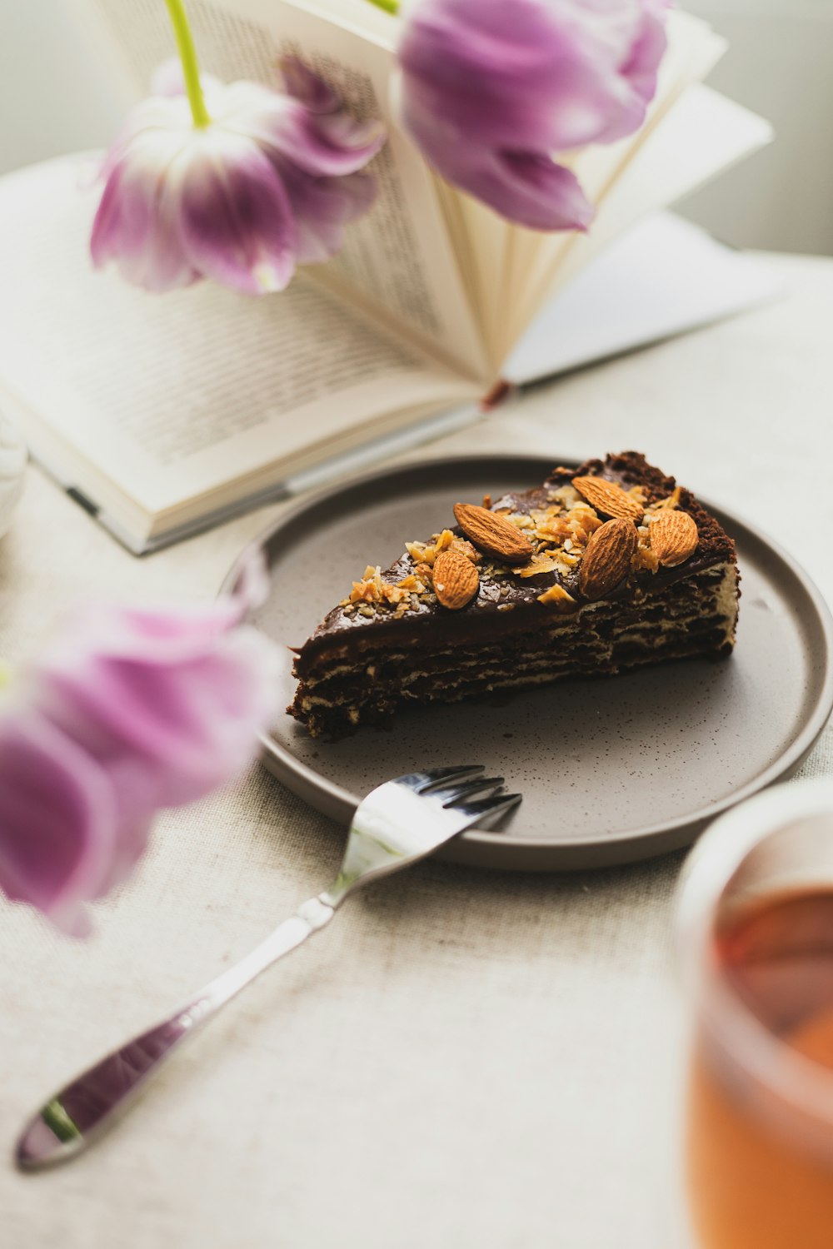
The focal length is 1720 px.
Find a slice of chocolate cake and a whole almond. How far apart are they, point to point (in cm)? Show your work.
Slice of chocolate cake: at (528, 597), depth: about 46.7 cm
Whole almond: at (607, 559), depth: about 46.5 cm
Gap across the image: about 2.4 cm
Depth gap = 46.7 - 46.5 = 0.2 cm
Distance = sqrt(gap across the image^2 + depth gap^2) = sqrt(2.4^2 + 0.2^2) = 2.4 cm
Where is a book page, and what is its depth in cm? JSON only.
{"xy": [610, 171], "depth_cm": 55.5}
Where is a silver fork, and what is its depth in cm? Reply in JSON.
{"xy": [364, 861], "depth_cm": 40.7}
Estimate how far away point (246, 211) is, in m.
0.465
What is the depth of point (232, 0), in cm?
53.1
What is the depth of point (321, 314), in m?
0.606
